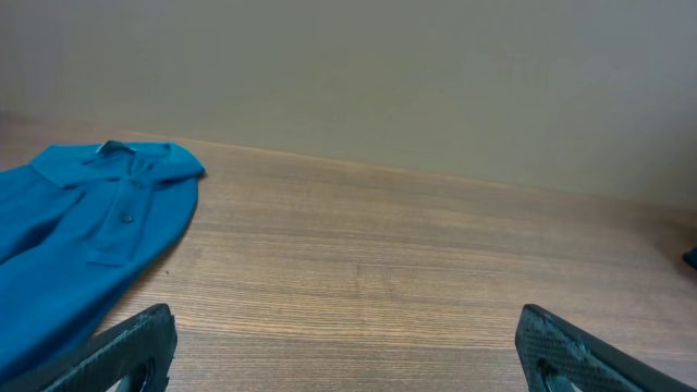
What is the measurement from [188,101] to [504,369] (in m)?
0.557

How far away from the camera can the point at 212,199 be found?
448 millimetres

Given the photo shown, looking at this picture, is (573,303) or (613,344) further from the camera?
(573,303)

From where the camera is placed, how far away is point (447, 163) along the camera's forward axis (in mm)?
659

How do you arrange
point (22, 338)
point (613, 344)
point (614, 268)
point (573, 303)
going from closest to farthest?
point (22, 338) < point (613, 344) < point (573, 303) < point (614, 268)

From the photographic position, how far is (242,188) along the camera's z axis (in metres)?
0.486

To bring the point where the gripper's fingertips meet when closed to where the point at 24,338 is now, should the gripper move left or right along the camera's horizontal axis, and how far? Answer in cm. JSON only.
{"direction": "left", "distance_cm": 20.8}

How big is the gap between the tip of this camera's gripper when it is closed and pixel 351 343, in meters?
0.226

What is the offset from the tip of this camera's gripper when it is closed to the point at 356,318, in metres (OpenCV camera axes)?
(0.008, 0.079, 0.231)

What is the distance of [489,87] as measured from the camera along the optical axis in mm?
586

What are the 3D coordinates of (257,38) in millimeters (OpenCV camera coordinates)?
(-135, -233, 519)

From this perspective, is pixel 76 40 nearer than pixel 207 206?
No

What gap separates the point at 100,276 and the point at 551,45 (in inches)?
26.19

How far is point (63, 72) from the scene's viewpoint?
524mm

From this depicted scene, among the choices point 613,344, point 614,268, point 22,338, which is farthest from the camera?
point 614,268

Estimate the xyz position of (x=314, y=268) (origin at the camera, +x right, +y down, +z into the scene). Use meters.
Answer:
(-0.037, 0.076, 0.375)

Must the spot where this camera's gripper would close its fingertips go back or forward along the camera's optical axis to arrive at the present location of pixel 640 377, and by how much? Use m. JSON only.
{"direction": "back", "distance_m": 0.036}

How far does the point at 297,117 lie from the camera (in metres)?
0.588

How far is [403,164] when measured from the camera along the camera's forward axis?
65.3 cm

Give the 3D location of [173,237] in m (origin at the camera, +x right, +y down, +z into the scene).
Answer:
(-0.180, 0.042, 0.362)

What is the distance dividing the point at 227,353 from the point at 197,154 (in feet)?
1.187

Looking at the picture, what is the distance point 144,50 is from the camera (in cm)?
51.6

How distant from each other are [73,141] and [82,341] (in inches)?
14.90

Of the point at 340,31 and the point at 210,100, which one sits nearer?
the point at 340,31

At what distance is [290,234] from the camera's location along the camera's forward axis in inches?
16.37

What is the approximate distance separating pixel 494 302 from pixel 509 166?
369 mm

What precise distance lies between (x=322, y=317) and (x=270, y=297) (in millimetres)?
52
